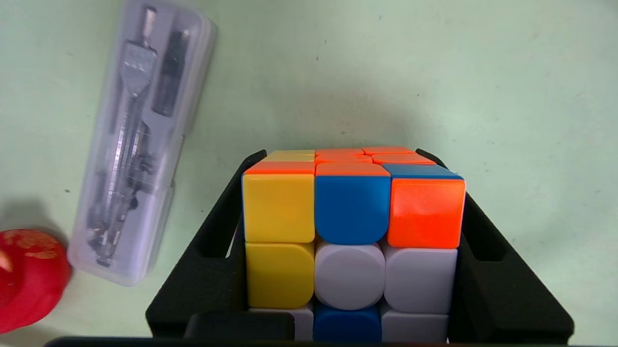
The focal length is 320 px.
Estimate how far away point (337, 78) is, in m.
0.138
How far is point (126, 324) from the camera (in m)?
0.163
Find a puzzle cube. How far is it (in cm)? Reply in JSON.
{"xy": [353, 183], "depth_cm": 8.1}
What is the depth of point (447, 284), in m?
0.086
